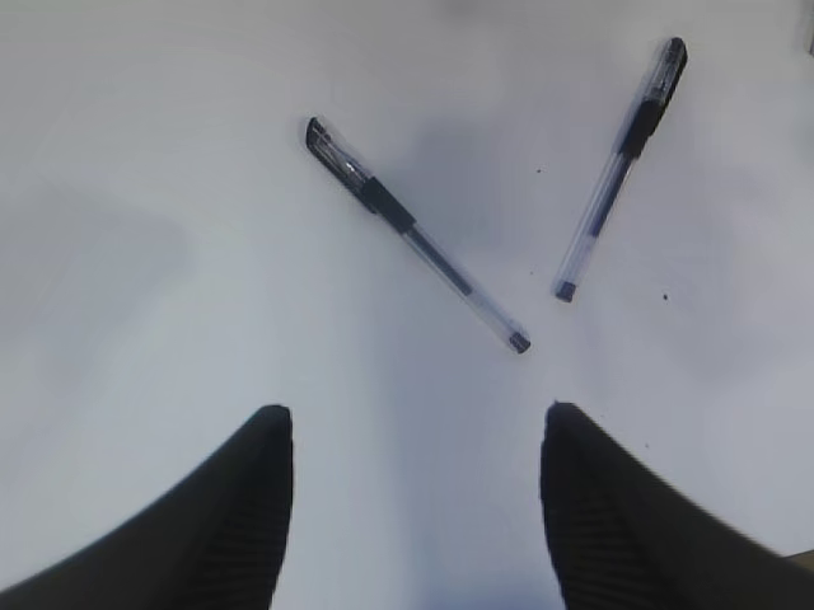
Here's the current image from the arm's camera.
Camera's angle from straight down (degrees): 9
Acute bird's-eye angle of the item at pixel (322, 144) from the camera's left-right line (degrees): 45
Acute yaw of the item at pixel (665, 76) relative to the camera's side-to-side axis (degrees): 64
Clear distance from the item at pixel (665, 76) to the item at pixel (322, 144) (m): 0.024
